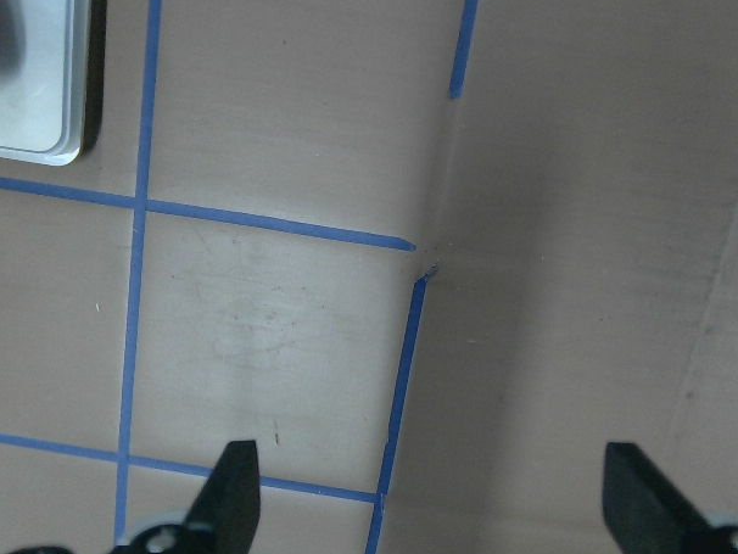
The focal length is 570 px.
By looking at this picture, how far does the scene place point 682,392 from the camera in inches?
19.15

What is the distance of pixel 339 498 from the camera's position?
0.524 m

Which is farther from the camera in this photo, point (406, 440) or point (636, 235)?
point (406, 440)

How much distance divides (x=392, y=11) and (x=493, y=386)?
0.312 metres

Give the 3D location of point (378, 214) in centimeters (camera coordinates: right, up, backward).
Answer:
(0.7, 5.0, -45.7)

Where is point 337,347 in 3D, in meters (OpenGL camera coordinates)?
(-0.026, -0.060, -0.487)

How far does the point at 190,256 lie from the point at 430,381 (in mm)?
228

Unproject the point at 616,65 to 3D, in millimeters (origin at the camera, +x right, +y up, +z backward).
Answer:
(185, 159, -420)

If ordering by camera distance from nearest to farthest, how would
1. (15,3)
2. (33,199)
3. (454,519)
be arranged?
(15,3) → (33,199) → (454,519)

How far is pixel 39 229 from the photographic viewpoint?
0.472 metres

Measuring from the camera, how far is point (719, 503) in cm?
51.7

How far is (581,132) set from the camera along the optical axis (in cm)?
43.4

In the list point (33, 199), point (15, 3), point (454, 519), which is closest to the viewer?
point (15, 3)

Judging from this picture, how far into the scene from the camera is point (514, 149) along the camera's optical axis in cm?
43.9

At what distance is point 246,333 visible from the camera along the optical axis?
488 mm

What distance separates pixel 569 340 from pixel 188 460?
35.4 cm

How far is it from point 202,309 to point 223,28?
22.4 cm

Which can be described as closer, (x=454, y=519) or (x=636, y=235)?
(x=636, y=235)

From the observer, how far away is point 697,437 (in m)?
0.498

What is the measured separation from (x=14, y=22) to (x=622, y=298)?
50.3 centimetres

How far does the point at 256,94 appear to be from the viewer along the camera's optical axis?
1.437ft

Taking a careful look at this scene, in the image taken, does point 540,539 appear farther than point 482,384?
Yes

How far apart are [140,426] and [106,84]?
292 millimetres
